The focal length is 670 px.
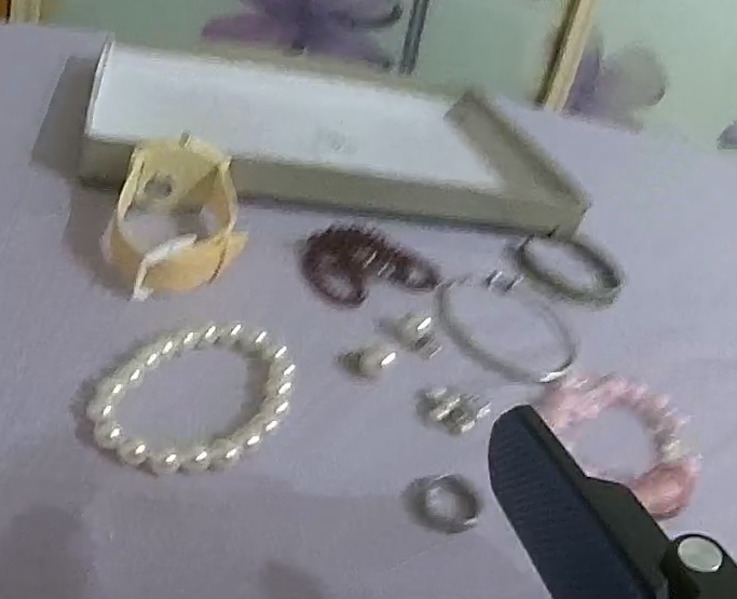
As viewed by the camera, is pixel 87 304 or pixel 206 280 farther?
pixel 206 280

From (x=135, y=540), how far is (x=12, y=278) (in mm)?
124

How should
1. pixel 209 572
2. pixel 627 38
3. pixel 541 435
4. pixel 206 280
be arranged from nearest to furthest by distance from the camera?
pixel 541 435, pixel 209 572, pixel 206 280, pixel 627 38

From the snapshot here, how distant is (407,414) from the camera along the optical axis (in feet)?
0.800

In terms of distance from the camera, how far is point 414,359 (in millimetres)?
271

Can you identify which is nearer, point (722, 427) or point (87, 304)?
point (87, 304)

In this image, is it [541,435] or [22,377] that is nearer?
[541,435]

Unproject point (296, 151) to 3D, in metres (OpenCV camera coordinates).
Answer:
(-0.043, -0.090, 0.394)

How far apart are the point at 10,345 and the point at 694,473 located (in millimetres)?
275

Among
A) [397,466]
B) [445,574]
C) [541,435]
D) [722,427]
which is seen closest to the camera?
[541,435]

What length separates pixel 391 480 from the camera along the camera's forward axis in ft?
0.708

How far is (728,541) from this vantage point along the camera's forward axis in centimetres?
23.5

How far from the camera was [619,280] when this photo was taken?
0.377 m

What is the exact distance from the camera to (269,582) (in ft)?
0.564

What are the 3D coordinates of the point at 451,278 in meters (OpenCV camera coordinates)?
(0.042, -0.010, 0.330)

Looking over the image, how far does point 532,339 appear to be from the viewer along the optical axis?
1.008 ft

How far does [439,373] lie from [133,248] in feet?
0.435

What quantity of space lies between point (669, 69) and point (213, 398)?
120.1 centimetres

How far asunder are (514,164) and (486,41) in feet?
1.921

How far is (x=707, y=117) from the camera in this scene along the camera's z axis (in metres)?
1.228

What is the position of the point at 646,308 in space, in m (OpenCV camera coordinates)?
(0.167, 0.008, 0.370)

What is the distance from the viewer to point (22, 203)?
0.272 m

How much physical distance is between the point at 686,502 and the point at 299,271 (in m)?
0.200
